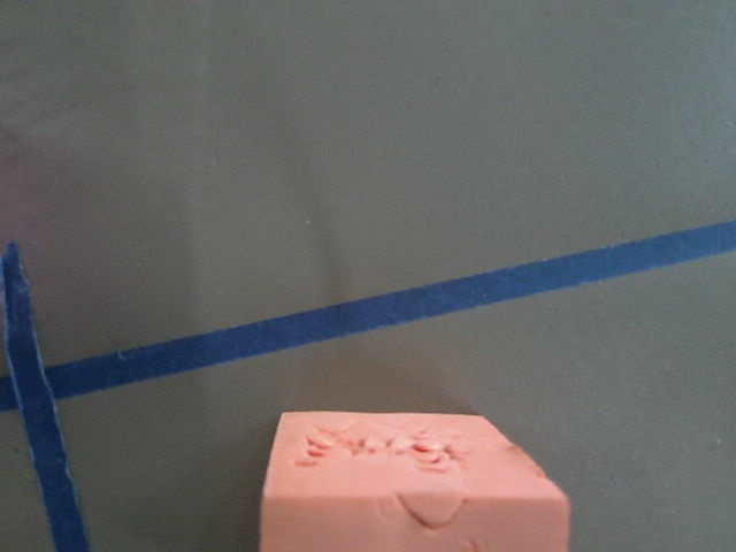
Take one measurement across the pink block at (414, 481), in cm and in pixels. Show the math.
True span ≈ 6.0 cm
Opposite edges: (266, 481), (550, 481)
Span in the image = 550 - 266 = 284 px
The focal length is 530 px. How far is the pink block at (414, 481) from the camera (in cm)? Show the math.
Distance = focal length × true span / span in the image = 530 × 6.0 / 284 = 11.2 cm
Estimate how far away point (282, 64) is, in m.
0.156
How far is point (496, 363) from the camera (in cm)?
16.5
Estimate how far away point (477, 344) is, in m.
0.164
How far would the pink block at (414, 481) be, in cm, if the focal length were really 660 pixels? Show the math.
Distance = focal length × true span / span in the image = 660 × 6.0 / 284 = 13.9 cm
